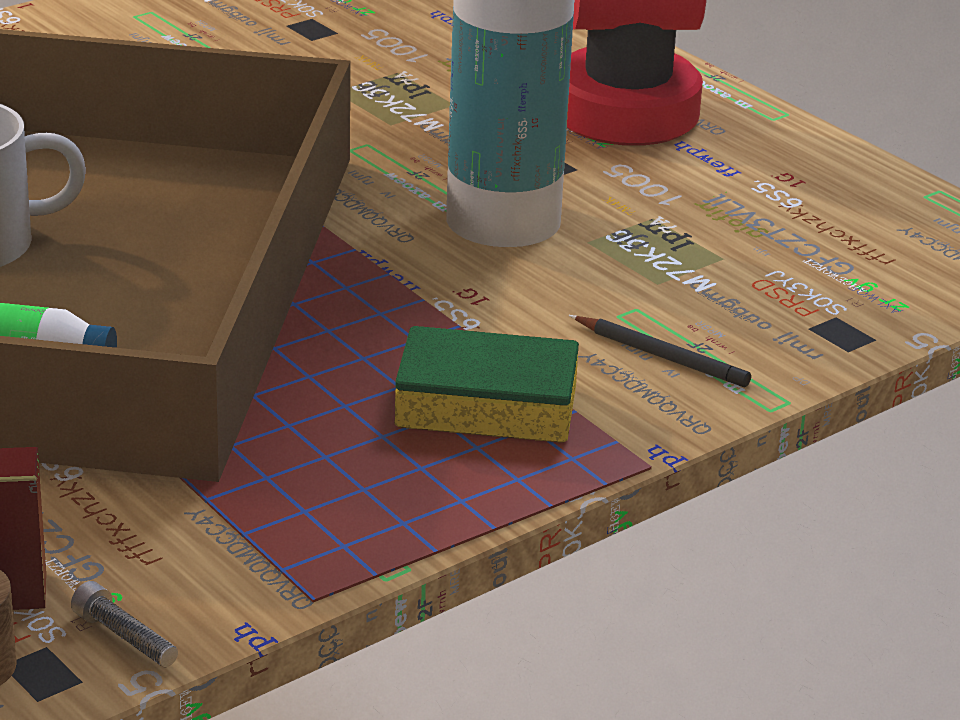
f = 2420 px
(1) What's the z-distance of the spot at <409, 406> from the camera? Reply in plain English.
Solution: 1.37 m, roughly.
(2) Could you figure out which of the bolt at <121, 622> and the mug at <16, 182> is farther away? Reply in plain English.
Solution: Farther: the mug
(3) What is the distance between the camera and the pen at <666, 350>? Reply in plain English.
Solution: The camera is 1.45 m from the pen at <666, 350>.
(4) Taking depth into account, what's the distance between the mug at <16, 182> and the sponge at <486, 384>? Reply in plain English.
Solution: Approximately 0.35 m.
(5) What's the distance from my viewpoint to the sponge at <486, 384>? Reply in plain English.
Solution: Depth: 1.36 m.
